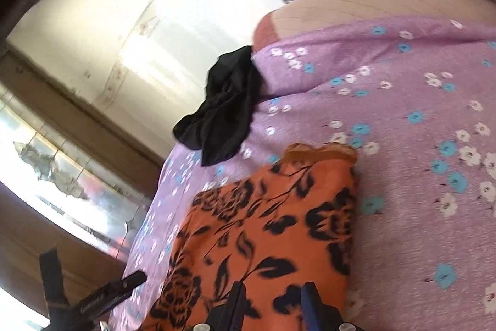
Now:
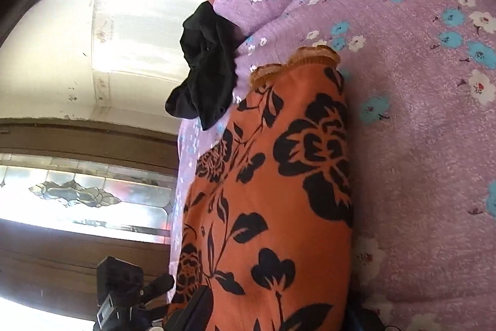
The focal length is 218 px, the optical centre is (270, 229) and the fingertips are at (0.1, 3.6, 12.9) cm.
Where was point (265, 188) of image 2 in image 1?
[296, 243]
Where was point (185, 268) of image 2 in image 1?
[176, 288]
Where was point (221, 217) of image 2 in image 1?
[242, 254]
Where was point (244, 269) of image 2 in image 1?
[266, 298]
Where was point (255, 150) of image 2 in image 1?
[286, 211]
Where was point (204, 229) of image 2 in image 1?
[210, 258]
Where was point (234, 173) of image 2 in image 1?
[259, 222]
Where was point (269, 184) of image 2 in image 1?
[300, 241]
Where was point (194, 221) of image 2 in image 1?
[194, 249]
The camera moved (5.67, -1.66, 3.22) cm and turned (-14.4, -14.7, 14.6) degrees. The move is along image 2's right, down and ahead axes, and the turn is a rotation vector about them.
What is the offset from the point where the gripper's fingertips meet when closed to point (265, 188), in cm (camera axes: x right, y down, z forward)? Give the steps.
Same point in image 1: (296, 243)
Lens distortion: small
Corrected for the turn = (296, 243) rotated by (14.4, 14.7, -14.6) degrees = (352, 172)
Shift in x = 352 - 265 = 87 px
Pixels from centre = 352 - 270 = 82 px
Depth = (focal length · move right - pixels from centre · move ahead) / shift = (218 · 5.67 - 82 · 3.22) / 87 = (1236.06 - 264.04) / 87 = 972.02 / 87 = 11.2 cm
Right of the camera = (x - centre x) · depth / focal length = (265 - 270) · 11.2 / 218 = -0.3 cm
Down from the camera = (y - centre y) · depth / focal length = (188 - 229) · 11.2 / 218 = -2.1 cm
Offset = (right, down, depth) - fingertips = (-0.3, -2.1, 11.2) - (0.1, 3.6, 12.9) = (-0.4, -5.7, -1.7) cm
Is that point where the fingertips would close? no
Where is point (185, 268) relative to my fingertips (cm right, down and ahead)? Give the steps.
Same point in image 1: (176, 288)
Lens distortion: significant, but it mostly cancels in the depth
Corrected for the turn = (176, 288) rotated by (14.4, 14.7, -14.6) degrees = (248, 243)
Shift in x = 248 - 185 = 63 px
Pixels from centre = 248 - 270 = -22 px
Depth = (focal length · move right - pixels from centre · move ahead) / shift = (218 · 5.67 - (-22) · 3.22) / 63 = (1236.06 - (-70.84)) / 63 = 1306.9 / 63 = 20.7 cm
Right of the camera ≈ -8.7 cm
Down from the camera ≈ 3.9 cm
Offset = (right, down, depth) - fingertips = (-8.7, 3.9, 20.7) - (0.1, 3.6, 12.9) = (-8.8, 0.3, 7.8) cm
Is that point where the fingertips would close? no
